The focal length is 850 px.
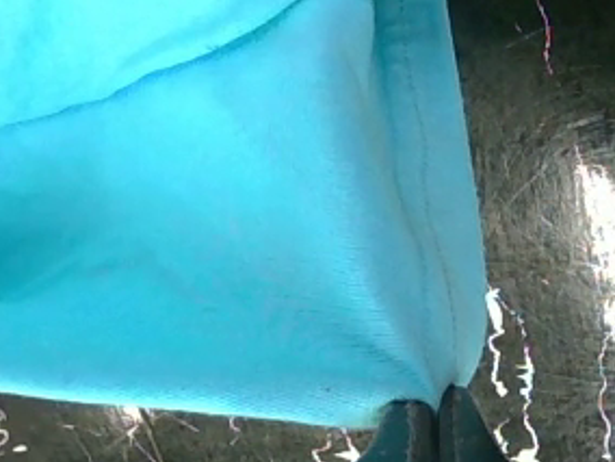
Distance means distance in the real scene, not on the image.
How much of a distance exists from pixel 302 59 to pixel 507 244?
0.095 metres

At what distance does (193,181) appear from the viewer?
233mm

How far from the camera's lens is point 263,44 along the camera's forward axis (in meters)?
0.228

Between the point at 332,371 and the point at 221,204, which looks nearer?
the point at 332,371

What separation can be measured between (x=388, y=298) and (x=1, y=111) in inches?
5.80

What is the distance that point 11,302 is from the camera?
10.11 inches

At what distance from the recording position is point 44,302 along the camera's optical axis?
25.0 centimetres

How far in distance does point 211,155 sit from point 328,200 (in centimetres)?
4.5

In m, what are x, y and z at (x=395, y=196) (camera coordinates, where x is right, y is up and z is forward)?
(0.021, 0.008, 0.201)

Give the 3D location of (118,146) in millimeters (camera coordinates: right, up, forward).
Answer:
(-52, 23, 253)

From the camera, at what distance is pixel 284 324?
19.4 centimetres

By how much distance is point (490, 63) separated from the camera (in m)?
0.251

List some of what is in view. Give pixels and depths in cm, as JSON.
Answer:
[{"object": "cloth", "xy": [92, 92], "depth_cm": 25.8}]

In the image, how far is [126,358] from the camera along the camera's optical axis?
218 mm

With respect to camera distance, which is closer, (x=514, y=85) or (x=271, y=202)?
(x=271, y=202)

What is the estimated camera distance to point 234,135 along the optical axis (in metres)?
0.224

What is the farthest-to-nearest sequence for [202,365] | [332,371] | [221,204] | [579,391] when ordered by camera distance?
[579,391]
[221,204]
[202,365]
[332,371]

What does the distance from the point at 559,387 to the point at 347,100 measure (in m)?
0.137
